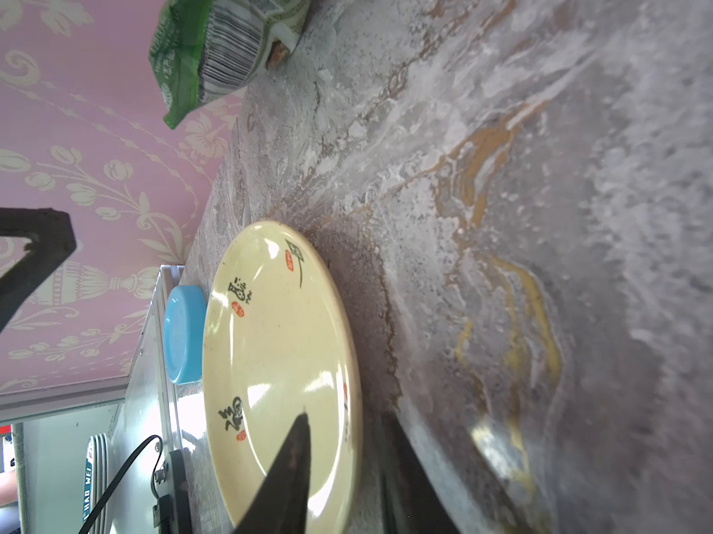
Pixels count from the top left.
In the left-right direction, how far is the cream floral plate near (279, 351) from the fingers?
3.4cm to the left
If the gripper moves 17cm in the direction it points, is it still short of the cream floral plate, or not?
no
